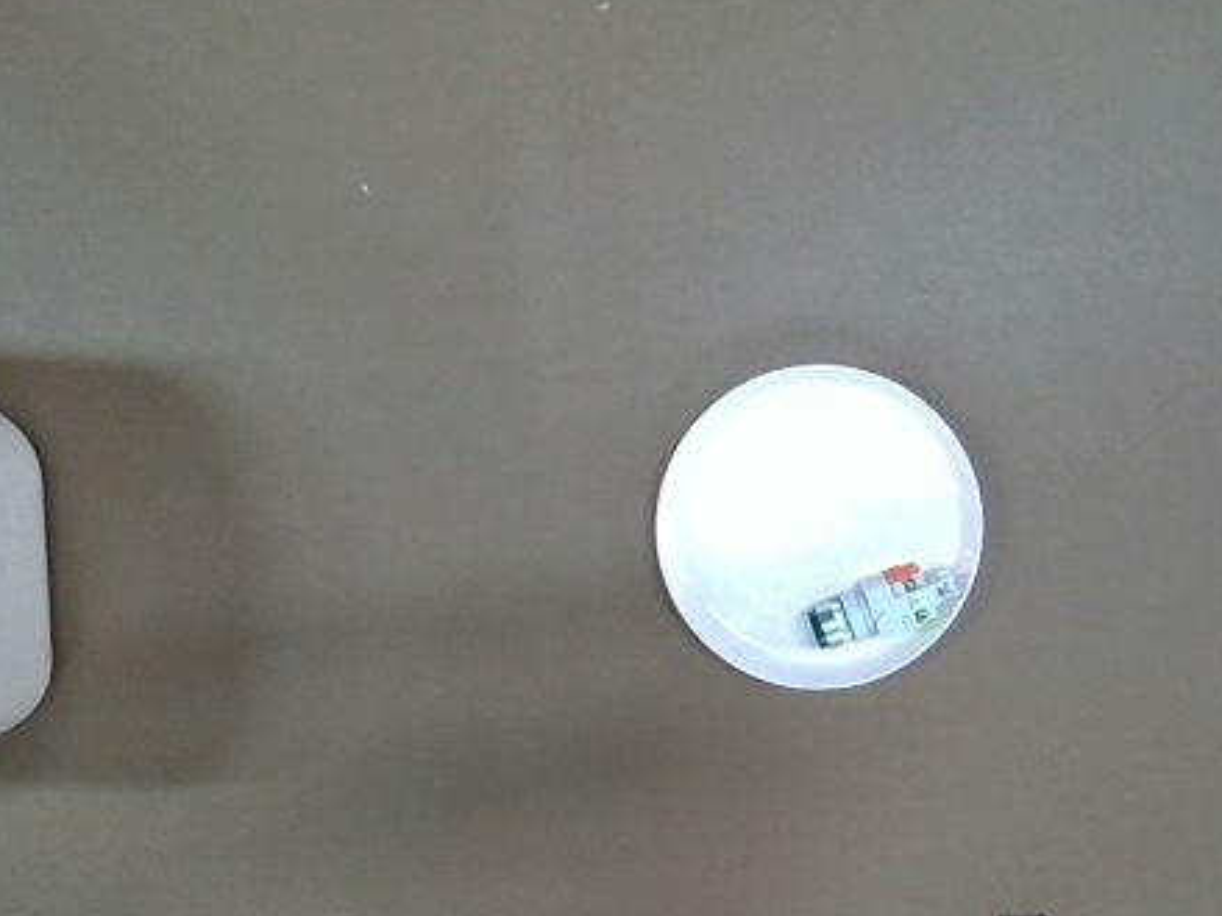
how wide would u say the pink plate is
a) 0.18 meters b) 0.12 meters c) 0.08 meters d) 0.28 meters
a
